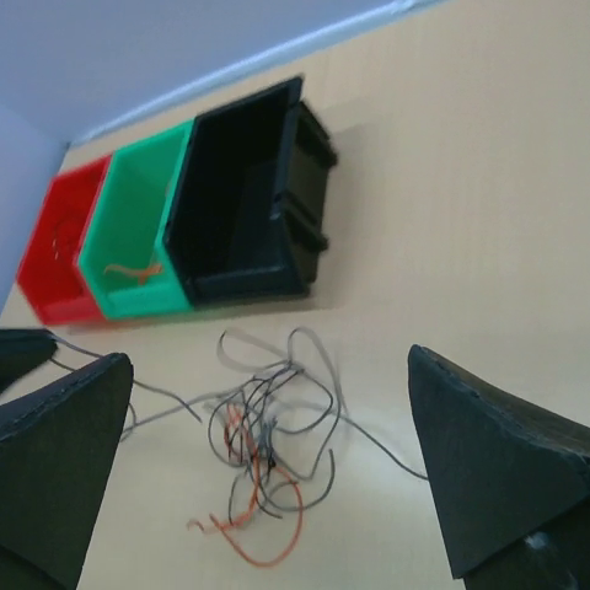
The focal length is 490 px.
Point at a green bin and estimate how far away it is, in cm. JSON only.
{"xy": [123, 242], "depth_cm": 51.5}
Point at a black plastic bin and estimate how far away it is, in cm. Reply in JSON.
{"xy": [246, 239], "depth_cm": 46.8}
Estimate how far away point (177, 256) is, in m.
0.41
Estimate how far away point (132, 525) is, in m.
0.41
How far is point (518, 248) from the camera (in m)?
0.33
